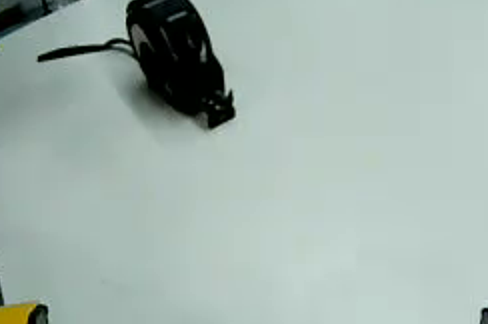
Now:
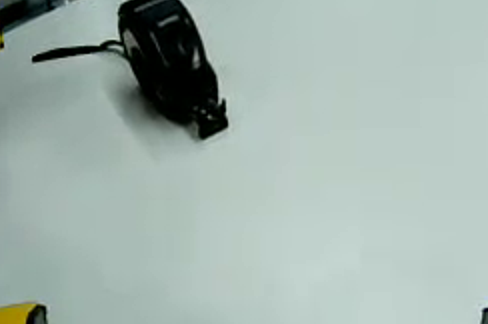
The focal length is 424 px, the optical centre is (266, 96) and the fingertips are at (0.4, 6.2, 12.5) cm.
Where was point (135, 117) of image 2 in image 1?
[143, 110]
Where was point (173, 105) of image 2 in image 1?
[181, 97]
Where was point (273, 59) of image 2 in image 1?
[274, 53]
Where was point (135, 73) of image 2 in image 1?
[142, 68]
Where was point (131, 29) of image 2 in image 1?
[139, 24]
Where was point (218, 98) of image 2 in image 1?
[225, 90]
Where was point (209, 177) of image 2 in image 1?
[212, 172]
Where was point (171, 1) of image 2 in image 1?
out of view
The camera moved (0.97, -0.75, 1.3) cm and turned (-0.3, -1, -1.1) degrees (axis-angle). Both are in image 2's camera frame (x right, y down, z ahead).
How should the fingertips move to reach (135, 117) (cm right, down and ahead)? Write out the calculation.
Same point in image 1: (143, 110)
Lens distortion: too large to triangulate
Depth ~ 31.9 cm
Right of the camera ~ -10.2 cm
Down from the camera ~ 1.6 cm
From the fingertips = (right, down, depth) - fingertips = (-10.2, 1.6, 31.9) - (0.4, 6.2, 12.5) = (-10.6, -4.6, 19.4) cm
Between the fingers? no
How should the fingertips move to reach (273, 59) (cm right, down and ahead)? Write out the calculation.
Same point in image 1: (274, 53)
Lens distortion: too large to triangulate
Depth ~ 35.8 cm
Right of the camera = (x - centre x) * depth / focal length = (273 - 266) * 35.8 / 424 = 0.6 cm
Down from the camera = (y - centre y) * depth / focal length = (59 - 96) * 35.8 / 424 = -3.1 cm
From the fingertips = (right, down, depth) - fingertips = (0.6, -3.1, 35.8) - (0.4, 6.2, 12.5) = (0.2, -9.3, 23.3) cm
Between the fingers? no
